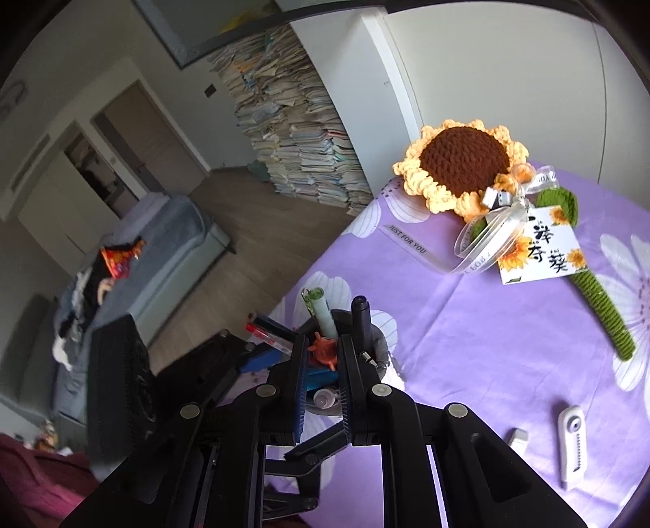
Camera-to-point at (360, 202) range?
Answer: 44.9 in.
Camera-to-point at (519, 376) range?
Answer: 6.2 in.
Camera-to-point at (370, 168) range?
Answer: 31.6 in.
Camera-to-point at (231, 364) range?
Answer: 6.5 in.
